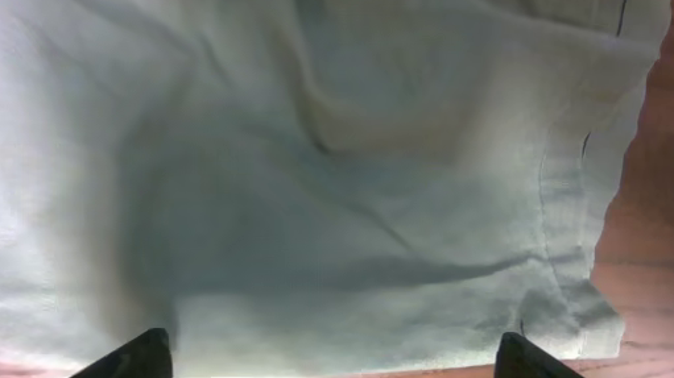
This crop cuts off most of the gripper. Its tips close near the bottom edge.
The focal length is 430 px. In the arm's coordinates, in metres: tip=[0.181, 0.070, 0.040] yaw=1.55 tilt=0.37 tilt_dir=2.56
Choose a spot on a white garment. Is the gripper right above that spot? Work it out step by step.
White garment: pixel (251, 161)
Where the gripper would land: (300, 291)
Gap right in the picture ≈ -0.017 m
Gap up in the picture ≈ 0.046 m
Picture right, in the arm's axes = (cos(yaw), sin(yaw)) = (cos(1.55), sin(1.55)) = (0.021, 1.000)
Picture up, in the arm's axes = (-sin(yaw), cos(yaw)) = (-1.000, 0.021)
Move = gap right * picture right + gap up * picture up = -0.017 * (0.021, 1.000) + 0.046 * (-1.000, 0.021) = (-0.046, -0.016) m
Goal = tip + move = (0.181, 0.070) + (-0.046, -0.016) = (0.135, 0.054) m
Length of the move = sqrt((-0.046)^2 + (-0.016)^2) = 0.049 m
Lined up (within 0.02 m)? 0.049 >= 0.02, so no
